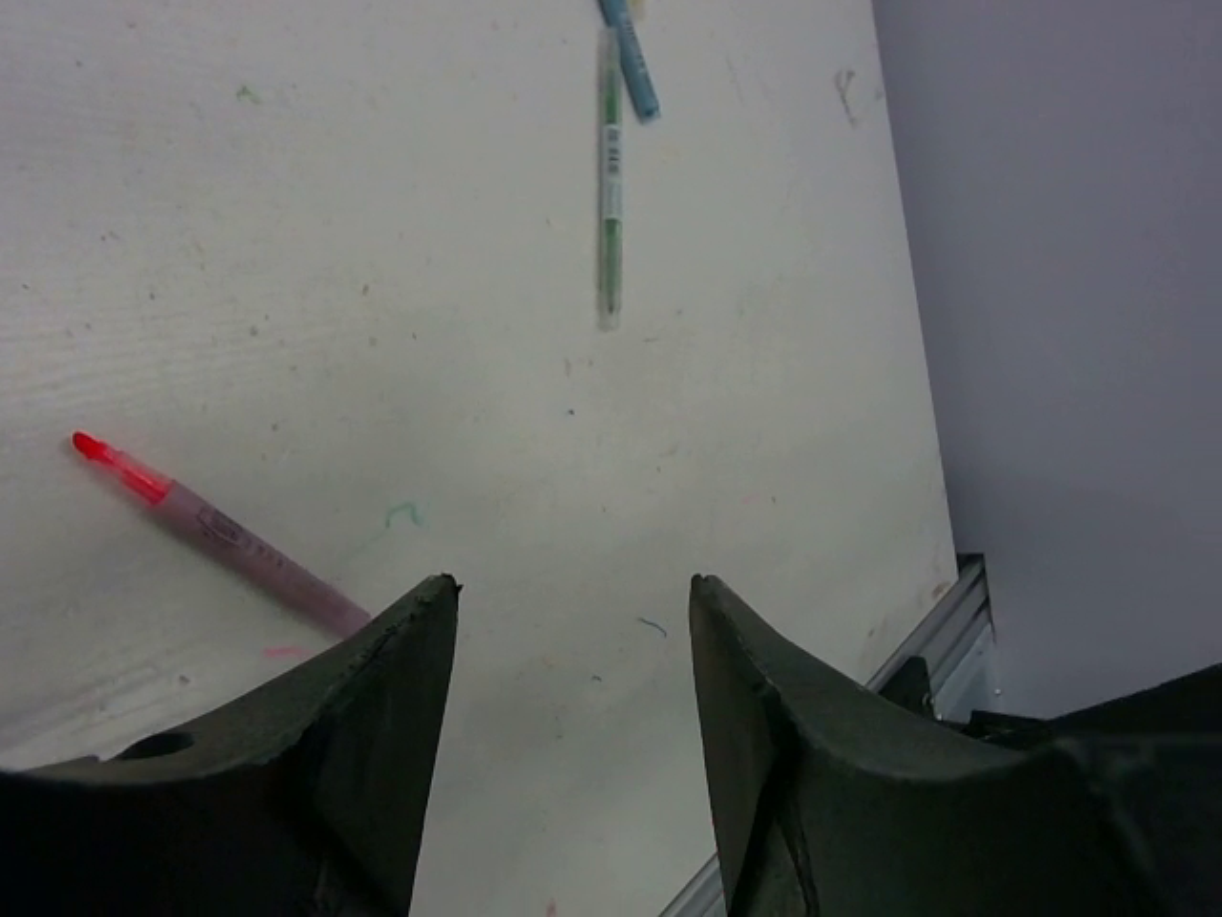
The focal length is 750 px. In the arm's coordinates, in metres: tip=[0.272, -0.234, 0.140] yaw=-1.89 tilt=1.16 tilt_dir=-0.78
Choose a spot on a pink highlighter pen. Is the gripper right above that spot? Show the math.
Pink highlighter pen: at (180, 507)
Going straight down, the gripper lands at: (300, 574)
Error right in the picture ≈ -0.037 m
Error up in the picture ≈ 0.019 m
Picture right, in the arm's axes = (cos(yaw), sin(yaw)) = (cos(-1.89), sin(-1.89)) = (-0.314, -0.949)
Picture up, in the arm's axes = (-sin(yaw), cos(yaw)) = (0.949, -0.314)
Move = error right × picture right + error up × picture up = -0.037 × (-0.314, -0.949) + 0.019 × (0.949, -0.314) = (0.030, 0.029) m
Target = tip + move = (0.272, -0.234) + (0.030, 0.029) = (0.302, -0.205) m
Length of the move = √(0.030² + 0.029²) = 0.042 m
Lined up (within 0.02 m)? 0.042 ≥ 0.02, so no
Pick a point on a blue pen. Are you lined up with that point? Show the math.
Blue pen: at (642, 96)
Going straight down, the gripper lands at: (300, 574)
Error right in the picture ≈ 0.162 m
Error up in the picture ≈ 0.240 m
Picture right, in the arm's axes = (cos(yaw), sin(yaw)) = (cos(-1.89), sin(-1.89)) = (-0.314, -0.949)
Picture up, in the arm's axes = (-sin(yaw), cos(yaw)) = (0.949, -0.314)
Move = error right × picture right + error up × picture up = 0.162 × (-0.314, -0.949) + 0.240 × (0.949, -0.314) = (0.177, -0.229) m
Target = tip + move = (0.272, -0.234) + (0.177, -0.229) = (0.449, -0.463) m
Length of the move = √(0.177² + (-0.229)²) = 0.289 m
Lined up (within 0.02 m)? 0.289 ≥ 0.02, so no
